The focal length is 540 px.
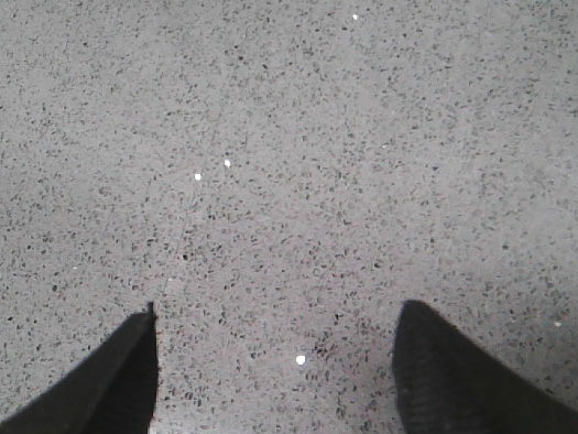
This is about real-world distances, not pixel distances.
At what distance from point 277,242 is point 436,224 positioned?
0.250 feet

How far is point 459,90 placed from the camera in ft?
0.91

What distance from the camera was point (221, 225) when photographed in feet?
0.91

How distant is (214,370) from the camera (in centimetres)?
25.2

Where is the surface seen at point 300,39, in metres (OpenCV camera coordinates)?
(0.006, -0.104, 0.312)

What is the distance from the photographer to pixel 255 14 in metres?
0.33

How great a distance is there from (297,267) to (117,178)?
4.70 inches

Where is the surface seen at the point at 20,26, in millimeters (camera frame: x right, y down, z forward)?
(-186, -132, 370)

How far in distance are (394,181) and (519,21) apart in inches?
4.32

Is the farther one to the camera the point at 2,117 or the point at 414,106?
the point at 2,117

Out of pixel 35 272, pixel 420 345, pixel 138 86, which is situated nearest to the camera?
pixel 420 345

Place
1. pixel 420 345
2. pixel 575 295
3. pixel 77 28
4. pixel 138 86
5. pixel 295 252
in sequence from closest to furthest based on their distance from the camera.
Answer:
1. pixel 420 345
2. pixel 575 295
3. pixel 295 252
4. pixel 138 86
5. pixel 77 28

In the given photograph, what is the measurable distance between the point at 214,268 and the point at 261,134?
7.8 centimetres

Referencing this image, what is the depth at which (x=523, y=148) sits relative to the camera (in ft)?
0.84

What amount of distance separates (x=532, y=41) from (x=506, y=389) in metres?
0.24

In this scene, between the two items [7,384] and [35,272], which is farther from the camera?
[35,272]

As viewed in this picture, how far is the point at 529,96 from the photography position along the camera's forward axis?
26.7cm

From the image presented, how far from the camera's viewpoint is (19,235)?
305mm

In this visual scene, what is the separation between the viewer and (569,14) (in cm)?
27.8

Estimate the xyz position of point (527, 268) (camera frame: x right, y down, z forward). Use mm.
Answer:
(103, 22, 238)

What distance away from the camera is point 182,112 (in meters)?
0.31

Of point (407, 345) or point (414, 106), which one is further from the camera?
point (414, 106)

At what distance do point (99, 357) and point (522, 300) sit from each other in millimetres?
193
